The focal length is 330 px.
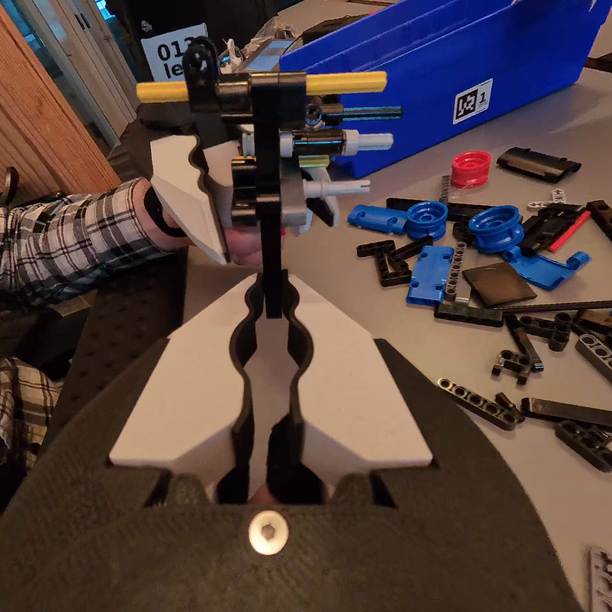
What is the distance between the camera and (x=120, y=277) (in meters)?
0.325

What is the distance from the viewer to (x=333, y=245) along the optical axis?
31.5 centimetres

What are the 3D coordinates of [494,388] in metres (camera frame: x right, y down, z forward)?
(0.103, 0.046, 0.196)

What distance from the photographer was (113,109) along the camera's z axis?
4036 millimetres

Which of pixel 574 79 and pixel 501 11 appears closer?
pixel 501 11

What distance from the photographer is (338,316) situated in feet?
0.346

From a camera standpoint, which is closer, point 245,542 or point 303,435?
point 245,542

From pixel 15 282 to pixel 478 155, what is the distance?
45.4 centimetres

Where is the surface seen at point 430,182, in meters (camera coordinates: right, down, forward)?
(0.121, -0.123, 0.343)

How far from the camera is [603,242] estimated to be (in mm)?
245

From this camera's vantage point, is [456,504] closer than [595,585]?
Yes

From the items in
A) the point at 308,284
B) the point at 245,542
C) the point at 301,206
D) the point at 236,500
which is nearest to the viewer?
the point at 245,542

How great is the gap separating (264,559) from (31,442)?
28.5 cm

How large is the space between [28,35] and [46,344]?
4.897 metres

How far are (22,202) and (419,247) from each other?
0.646 m

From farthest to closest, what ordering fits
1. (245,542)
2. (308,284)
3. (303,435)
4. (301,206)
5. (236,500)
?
1. (308,284)
2. (236,500)
3. (301,206)
4. (303,435)
5. (245,542)

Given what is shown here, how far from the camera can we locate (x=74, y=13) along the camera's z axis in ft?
11.868

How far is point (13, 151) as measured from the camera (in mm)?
478

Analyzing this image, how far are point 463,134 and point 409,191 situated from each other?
114mm

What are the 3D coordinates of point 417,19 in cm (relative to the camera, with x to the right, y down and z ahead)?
(14.7, -38.9, 46.4)

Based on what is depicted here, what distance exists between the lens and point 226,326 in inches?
3.79

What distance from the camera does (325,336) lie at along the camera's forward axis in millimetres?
96

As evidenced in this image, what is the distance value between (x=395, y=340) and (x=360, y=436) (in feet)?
0.550
